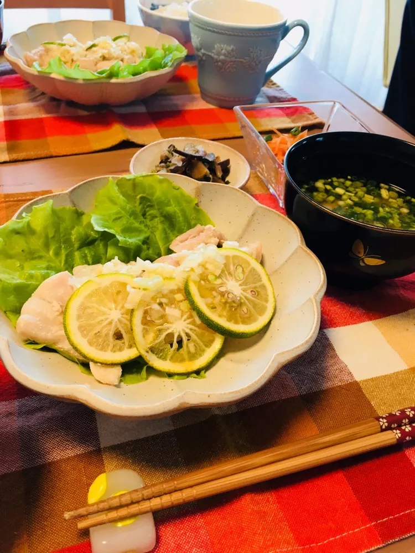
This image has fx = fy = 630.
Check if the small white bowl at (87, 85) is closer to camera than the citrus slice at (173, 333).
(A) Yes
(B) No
B
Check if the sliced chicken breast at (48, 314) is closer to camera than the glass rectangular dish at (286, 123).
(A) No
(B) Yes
B
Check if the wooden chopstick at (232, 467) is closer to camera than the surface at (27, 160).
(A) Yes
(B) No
A
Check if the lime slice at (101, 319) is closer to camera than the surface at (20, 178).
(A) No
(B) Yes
B
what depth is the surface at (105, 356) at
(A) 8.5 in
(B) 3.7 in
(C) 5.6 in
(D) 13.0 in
D
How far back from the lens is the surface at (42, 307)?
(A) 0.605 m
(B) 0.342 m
B
